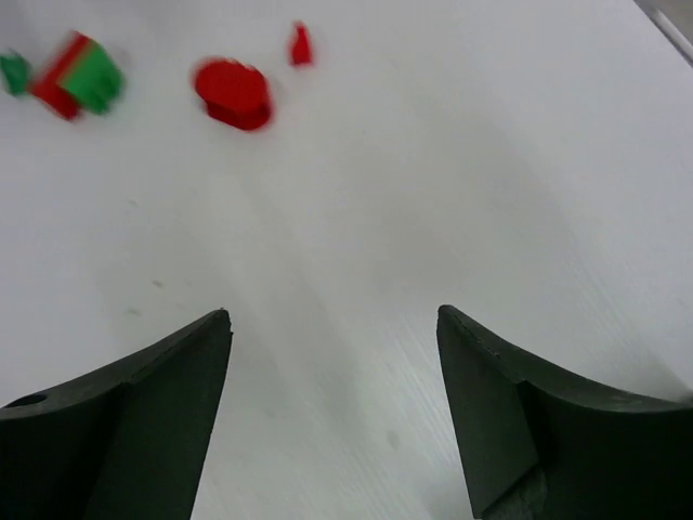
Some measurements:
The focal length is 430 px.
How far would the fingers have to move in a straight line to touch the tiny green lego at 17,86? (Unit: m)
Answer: 0.391
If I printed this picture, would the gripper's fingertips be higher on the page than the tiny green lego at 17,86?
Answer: no
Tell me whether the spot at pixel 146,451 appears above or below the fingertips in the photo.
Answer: below
